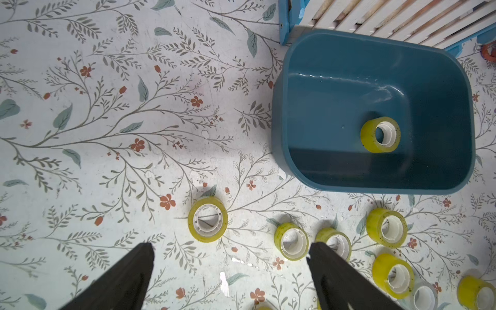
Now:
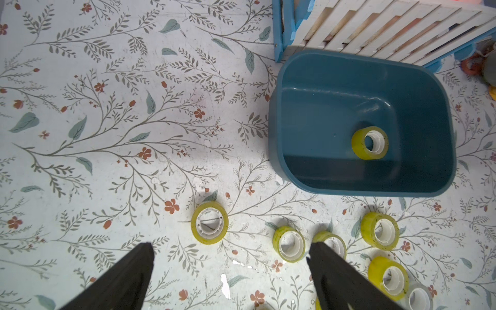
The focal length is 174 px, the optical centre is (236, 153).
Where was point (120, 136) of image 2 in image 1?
[110, 126]
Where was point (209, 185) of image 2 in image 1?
[207, 180]
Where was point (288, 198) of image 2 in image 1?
[292, 193]
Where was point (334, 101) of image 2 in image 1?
[343, 89]
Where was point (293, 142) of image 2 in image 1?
[298, 134]
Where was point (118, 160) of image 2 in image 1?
[109, 153]
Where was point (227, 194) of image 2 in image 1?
[226, 189]
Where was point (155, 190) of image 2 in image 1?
[150, 185]
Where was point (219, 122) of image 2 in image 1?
[218, 111]
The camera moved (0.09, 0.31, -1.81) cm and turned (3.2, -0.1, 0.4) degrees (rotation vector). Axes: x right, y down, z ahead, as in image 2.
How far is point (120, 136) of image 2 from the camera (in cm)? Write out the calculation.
Match in image 1: (110, 126)
Lens distortion: small
Without the rotation = (110, 126) rotated by (-3.2, 0.1, -0.4) degrees = (111, 137)
Disparity in x = 111 - 120 = -9 px, too small to triangulate
Depth by eye: about 23.4 cm
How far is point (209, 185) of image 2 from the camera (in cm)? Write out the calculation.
Match in image 1: (207, 180)
Lens distortion: small
Without the rotation = (207, 180) rotated by (-3.2, 0.1, -0.4) degrees = (207, 190)
Disparity in y = 190 - 185 = 5 px, too small to triangulate
Depth by eye: about 24.3 cm
